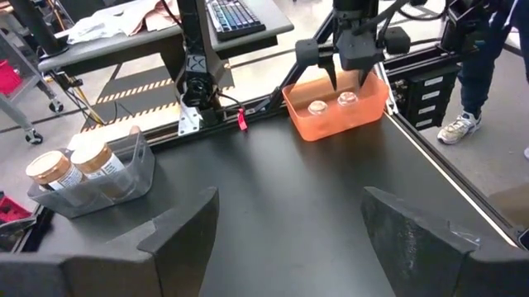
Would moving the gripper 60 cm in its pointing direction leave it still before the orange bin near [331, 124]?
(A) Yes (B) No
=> (B)
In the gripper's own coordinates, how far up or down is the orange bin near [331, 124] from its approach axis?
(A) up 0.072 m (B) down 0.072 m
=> (B)
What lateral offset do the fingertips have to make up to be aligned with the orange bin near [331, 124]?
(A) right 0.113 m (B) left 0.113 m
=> (A)
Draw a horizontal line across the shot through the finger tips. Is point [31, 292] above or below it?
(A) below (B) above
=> (A)
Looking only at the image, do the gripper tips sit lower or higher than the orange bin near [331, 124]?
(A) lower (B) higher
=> (A)
